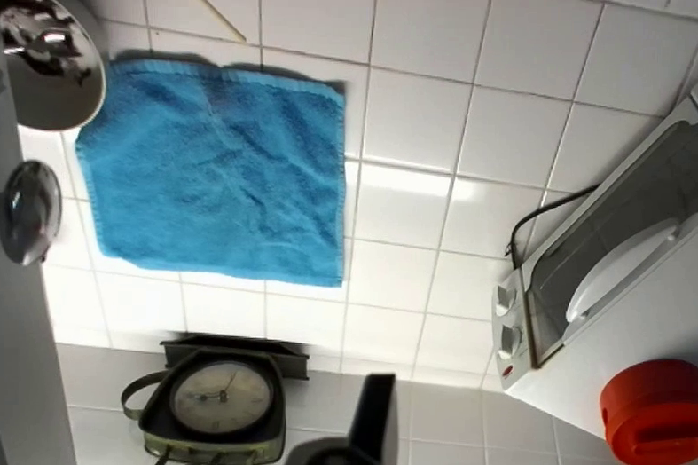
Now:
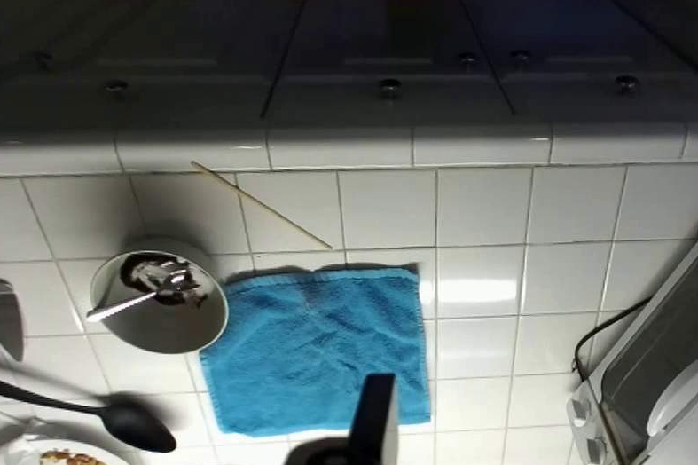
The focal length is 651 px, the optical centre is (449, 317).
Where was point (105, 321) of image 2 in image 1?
out of view
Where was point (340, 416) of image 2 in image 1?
[239, 263]
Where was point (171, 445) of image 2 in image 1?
[43, 253]
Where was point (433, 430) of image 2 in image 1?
[344, 300]
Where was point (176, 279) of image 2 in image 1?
[51, 37]
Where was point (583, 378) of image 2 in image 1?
[515, 266]
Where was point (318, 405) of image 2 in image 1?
[216, 242]
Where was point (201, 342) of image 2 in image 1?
[71, 120]
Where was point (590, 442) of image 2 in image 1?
[506, 329]
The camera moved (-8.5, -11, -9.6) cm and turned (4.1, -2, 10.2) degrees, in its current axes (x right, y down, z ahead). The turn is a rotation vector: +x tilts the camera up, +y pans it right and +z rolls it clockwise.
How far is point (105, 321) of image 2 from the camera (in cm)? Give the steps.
Same point in image 1: out of view, so can't triangulate
Estimated depth ≈ 74.0 cm
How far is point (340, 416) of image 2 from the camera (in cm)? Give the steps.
Same point in image 1: (239, 263)
Lens distortion: small
With the camera's turn undone = (239, 263) rotated by (-4.1, 2, -10.2) degrees = (262, 345)
Disparity in x = 262 - 340 = -78 px
Pixels from centre = 262 - 449 = -187 px
Depth = (focal length · move right - pixels from centre · move ahead) / disparity = (651 · (-8.5) - (-187) · (-9.6)) / (-78) = (-5533.5 - 1795.2) / (-78) = -7328.7 / (-78) = 94.0 cm
